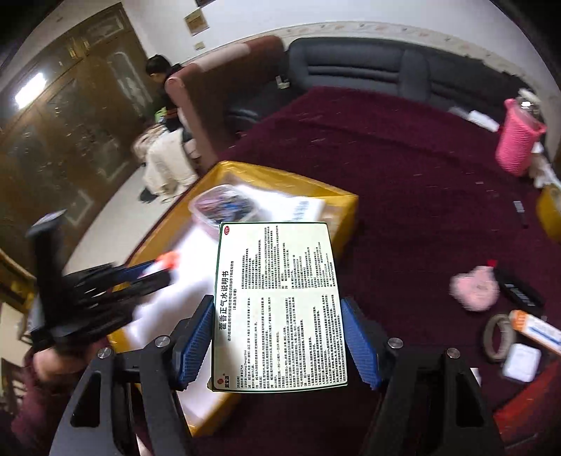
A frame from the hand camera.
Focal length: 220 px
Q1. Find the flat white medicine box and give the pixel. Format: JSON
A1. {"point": [279, 301]}

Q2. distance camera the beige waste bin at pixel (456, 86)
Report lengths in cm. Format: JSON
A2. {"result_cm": null}

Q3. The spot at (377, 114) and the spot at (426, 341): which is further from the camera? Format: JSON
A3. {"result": "spot at (377, 114)"}

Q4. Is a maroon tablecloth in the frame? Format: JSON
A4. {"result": true}

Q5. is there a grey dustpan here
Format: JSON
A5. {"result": false}

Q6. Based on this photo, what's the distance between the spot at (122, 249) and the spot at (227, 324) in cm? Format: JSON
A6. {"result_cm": 199.4}

